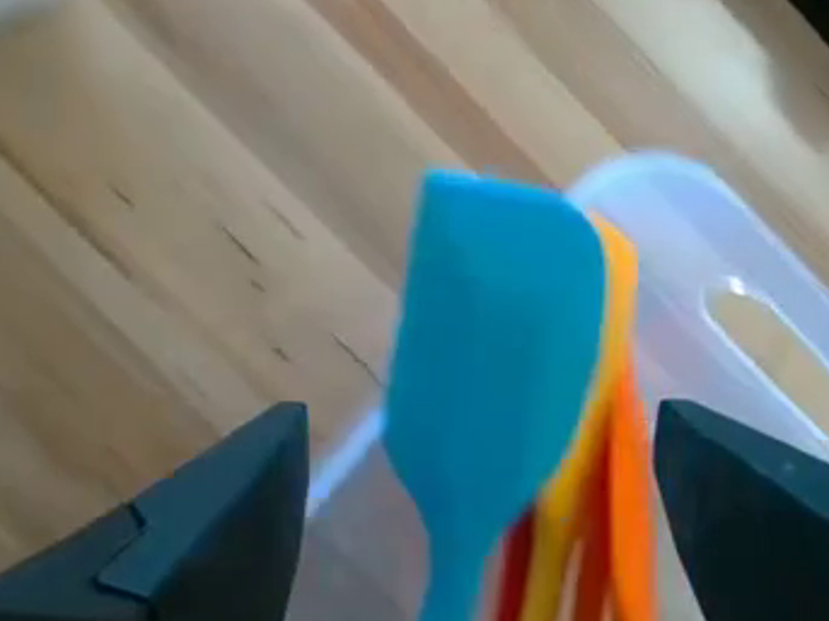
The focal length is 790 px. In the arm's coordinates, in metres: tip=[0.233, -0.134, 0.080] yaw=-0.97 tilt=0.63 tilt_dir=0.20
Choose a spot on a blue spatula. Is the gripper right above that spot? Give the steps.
Blue spatula: pixel (506, 279)
Where the gripper would land: (422, 436)
Gap right in the image ≈ 0.010 m
Gap up in the image ≈ 0.027 m
Image right, in the arm's axes = (cos(yaw), sin(yaw)) = (cos(-0.97), sin(-0.97)) = (0.565, -0.825)
Image up, in the arm's axes = (-sin(yaw), cos(yaw)) = (0.825, 0.565)
Move = gap right × image right + gap up × image up = 0.010 × (0.565, -0.825) + 0.027 × (0.825, 0.565) = (0.028, 0.007) m
Goal = tip + move = (0.233, -0.134) + (0.028, 0.007) = (0.261, -0.127) m
Length of the move = √(0.028² + 0.007²) = 0.029 m
Lined up (within 0.02 m)? 0.029 ≥ 0.02, so no
